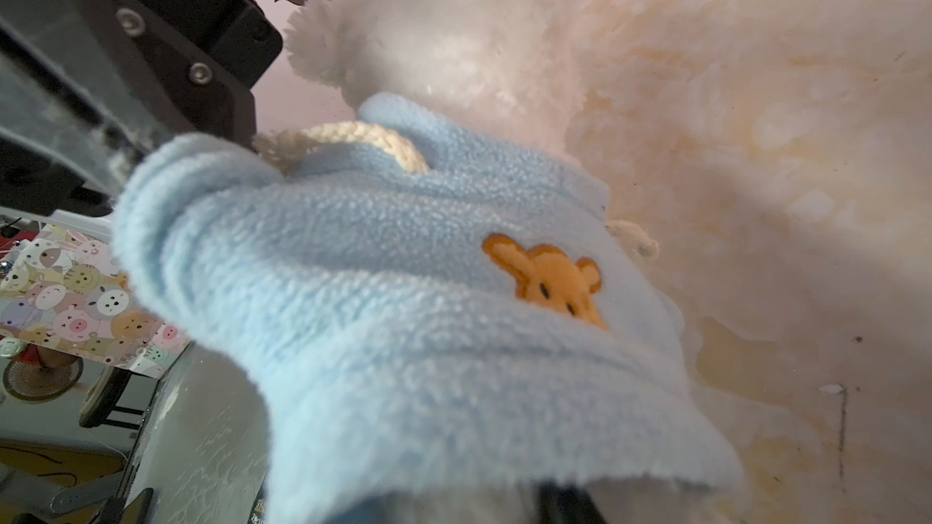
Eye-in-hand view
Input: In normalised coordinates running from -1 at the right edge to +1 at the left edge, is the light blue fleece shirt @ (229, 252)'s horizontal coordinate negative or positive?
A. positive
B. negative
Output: A
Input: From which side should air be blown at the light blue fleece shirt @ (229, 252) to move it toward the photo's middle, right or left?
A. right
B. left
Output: B
